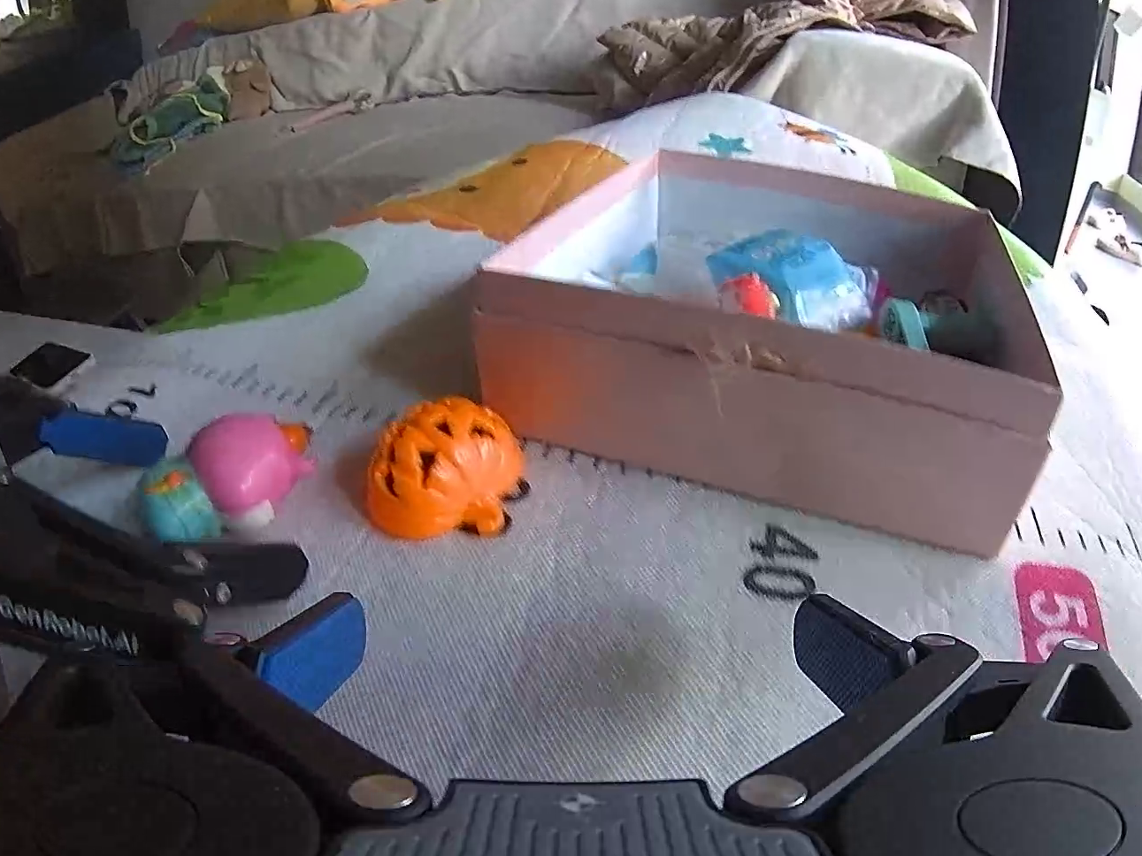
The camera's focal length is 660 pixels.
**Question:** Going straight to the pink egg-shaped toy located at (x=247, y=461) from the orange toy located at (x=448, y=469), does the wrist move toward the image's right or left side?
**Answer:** Left.

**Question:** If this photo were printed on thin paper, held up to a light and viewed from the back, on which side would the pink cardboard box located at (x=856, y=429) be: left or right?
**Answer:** Left.

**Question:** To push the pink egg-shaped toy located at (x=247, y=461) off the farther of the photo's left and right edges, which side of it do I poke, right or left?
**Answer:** Left.

